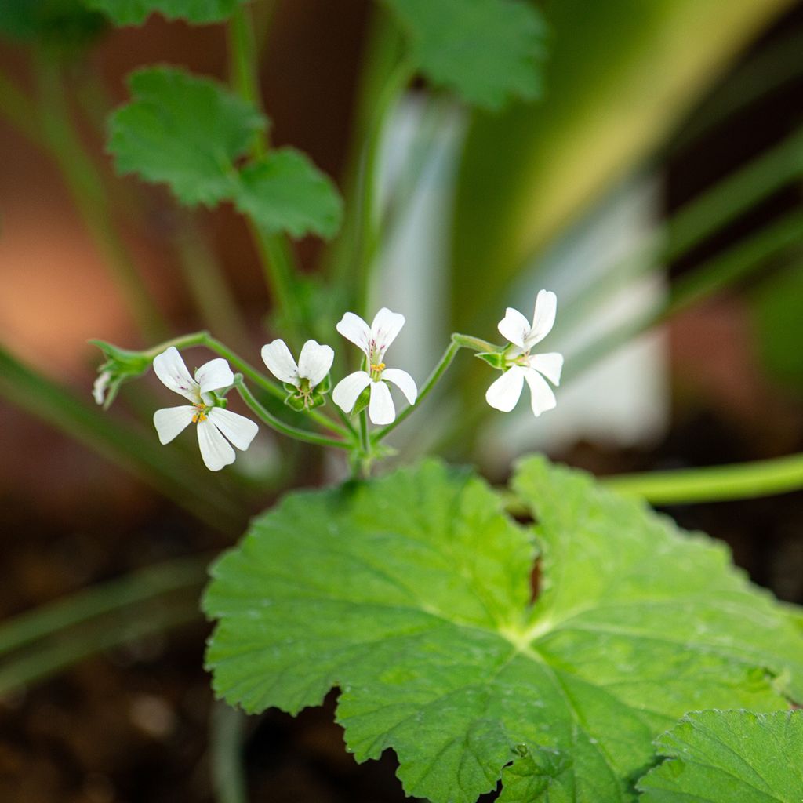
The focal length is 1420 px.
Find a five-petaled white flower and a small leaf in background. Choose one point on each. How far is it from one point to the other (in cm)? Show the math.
Five-petaled white flower: pixel (527, 362), depth ≈ 17.9 cm
Small leaf in background: pixel (184, 134), depth ≈ 21.4 cm
Gap in the image plane ≈ 6.0 cm
Depth gap = 21.4 − 17.9 = 3.5 cm
Distance = √(gap in the image plane² + depth gap²) = √(6.0² + 3.5²) = 6.9 cm
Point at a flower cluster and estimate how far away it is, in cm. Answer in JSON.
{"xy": [318, 379], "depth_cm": 17.6}
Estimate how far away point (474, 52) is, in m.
0.247
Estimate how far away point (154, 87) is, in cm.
21.4
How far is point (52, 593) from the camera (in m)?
0.310
